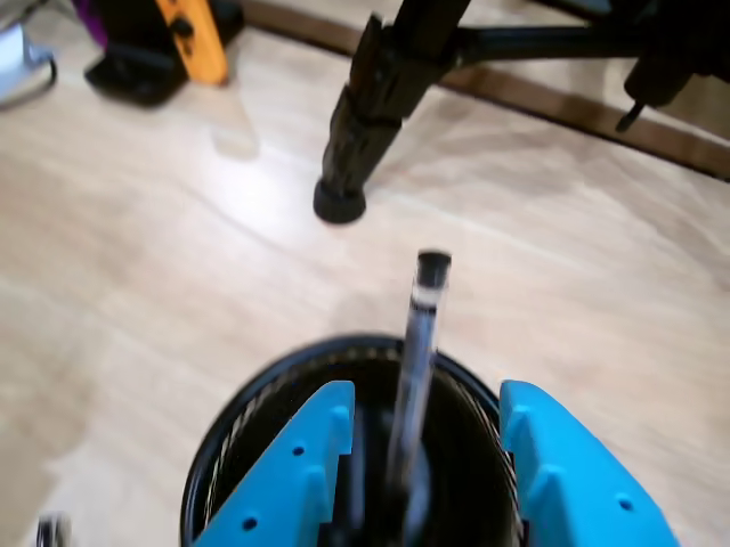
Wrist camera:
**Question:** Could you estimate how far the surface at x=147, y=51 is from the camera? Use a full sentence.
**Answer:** The camera sees the surface at x=147, y=51 at a depth of 40.0 cm.

